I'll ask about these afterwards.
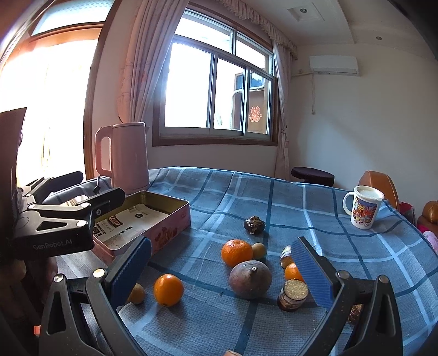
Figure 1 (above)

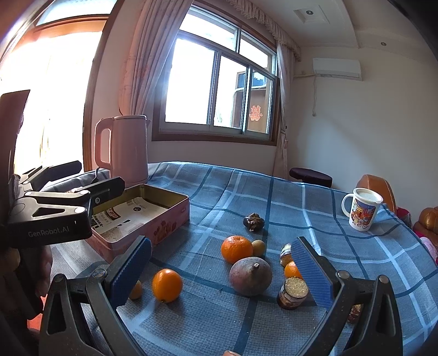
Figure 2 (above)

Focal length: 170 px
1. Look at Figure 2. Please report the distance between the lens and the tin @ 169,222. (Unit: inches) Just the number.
11
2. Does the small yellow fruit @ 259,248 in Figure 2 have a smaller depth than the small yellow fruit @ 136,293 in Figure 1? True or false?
false
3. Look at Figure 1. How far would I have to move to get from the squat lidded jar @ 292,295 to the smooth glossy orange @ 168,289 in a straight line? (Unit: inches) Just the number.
5
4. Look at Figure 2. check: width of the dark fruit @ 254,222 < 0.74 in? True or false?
false
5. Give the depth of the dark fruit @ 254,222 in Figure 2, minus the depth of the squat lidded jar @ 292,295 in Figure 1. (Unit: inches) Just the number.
7
